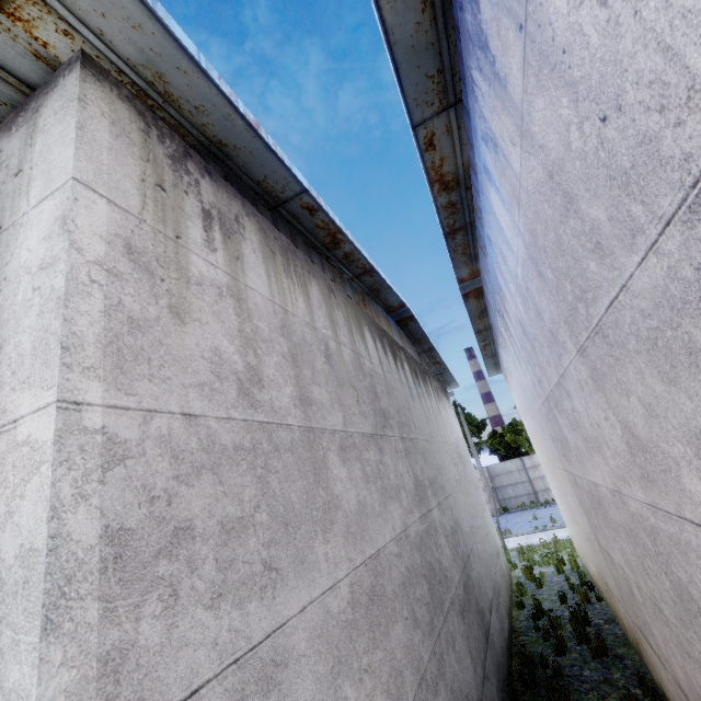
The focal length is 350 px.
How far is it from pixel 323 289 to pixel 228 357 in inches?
117

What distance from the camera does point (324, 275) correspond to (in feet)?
19.1

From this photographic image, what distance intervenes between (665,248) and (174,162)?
350 cm

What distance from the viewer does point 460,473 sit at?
11.4m

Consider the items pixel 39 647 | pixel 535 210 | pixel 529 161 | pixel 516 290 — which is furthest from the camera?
pixel 516 290

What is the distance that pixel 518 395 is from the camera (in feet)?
39.4

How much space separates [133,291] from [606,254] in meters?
2.82

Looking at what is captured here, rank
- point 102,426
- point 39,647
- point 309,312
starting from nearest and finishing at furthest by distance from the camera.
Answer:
1. point 39,647
2. point 102,426
3. point 309,312

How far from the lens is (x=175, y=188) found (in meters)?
2.95

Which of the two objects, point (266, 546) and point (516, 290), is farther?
point (516, 290)

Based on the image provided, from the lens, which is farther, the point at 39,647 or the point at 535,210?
the point at 535,210

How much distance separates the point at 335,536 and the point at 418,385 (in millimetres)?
7367

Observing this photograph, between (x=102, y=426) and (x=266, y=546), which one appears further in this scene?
(x=266, y=546)

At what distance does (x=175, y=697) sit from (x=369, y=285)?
687cm

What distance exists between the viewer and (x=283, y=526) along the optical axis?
8.73 feet

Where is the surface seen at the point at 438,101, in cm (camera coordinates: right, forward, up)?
(95, 378, 269)

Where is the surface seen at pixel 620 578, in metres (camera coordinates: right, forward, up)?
(4.52, 5.87, -3.83)

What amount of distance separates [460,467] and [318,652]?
34.1ft

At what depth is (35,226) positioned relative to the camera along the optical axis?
2107 mm

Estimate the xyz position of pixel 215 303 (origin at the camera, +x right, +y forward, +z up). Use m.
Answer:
(-1.11, 2.88, 0.38)

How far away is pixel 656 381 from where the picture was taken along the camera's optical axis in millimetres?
1993

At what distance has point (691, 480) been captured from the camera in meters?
2.04

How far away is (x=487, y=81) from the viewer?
282 centimetres
